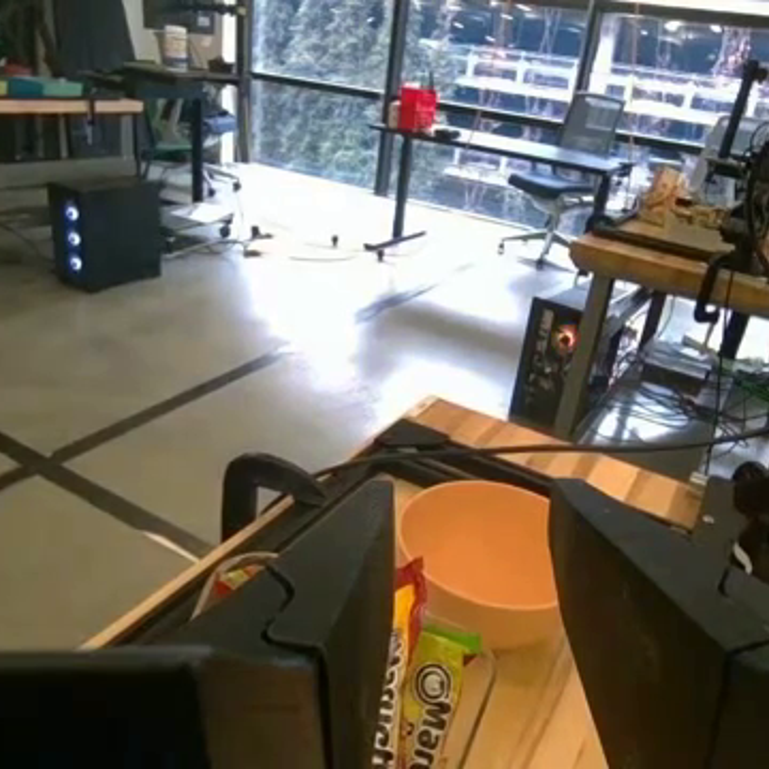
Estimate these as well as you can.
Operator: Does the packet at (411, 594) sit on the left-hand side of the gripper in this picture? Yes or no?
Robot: Yes
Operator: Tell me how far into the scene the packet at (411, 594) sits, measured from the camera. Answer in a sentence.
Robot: The distance between the camera and the packet at (411, 594) comes out to 13.8 inches.
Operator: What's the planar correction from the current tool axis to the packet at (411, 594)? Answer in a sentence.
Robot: The alignment correction needed for the packet at (411, 594) in gripper coordinates is 0.6 inches to the left and 6.3 inches down.
